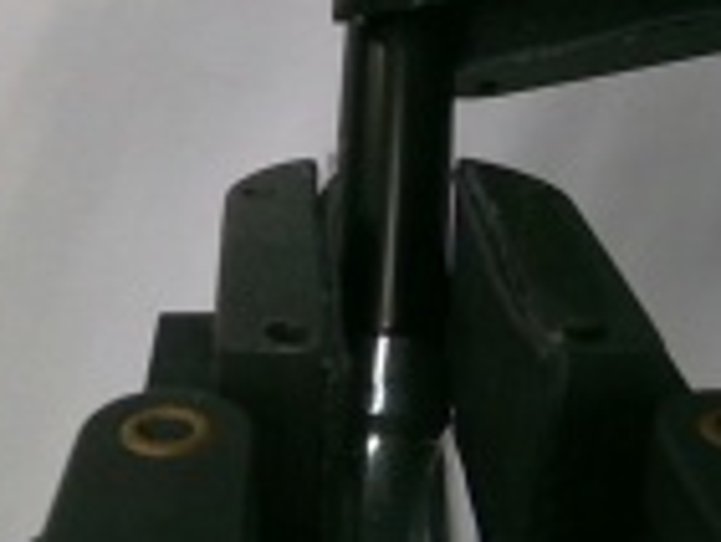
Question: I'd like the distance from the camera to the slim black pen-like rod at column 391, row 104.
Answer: Approx. 0.096 m

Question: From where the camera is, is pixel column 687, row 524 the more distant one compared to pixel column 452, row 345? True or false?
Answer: False

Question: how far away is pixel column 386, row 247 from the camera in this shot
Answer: Approx. 0.095 m

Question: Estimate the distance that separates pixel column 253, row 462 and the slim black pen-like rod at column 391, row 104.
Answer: Approx. 0.038 m

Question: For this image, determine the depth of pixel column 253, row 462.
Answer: Approx. 0.070 m

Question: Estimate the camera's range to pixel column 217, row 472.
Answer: Approx. 0.068 m

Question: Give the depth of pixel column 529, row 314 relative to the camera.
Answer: Approx. 0.081 m

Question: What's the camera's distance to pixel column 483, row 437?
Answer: Approx. 0.087 m

